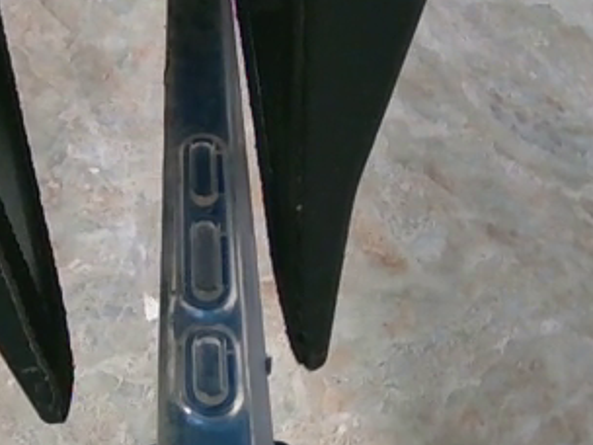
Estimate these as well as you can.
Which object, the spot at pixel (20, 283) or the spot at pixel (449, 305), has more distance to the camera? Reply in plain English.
Of the spot at pixel (20, 283) and the spot at pixel (449, 305), the one sitting further away is the spot at pixel (449, 305).
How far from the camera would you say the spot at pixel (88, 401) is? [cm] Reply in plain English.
The spot at pixel (88, 401) is at a depth of 32 centimetres.
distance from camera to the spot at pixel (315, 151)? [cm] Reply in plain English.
From the viewpoint of this photo, the spot at pixel (315, 151) is 10 centimetres away.
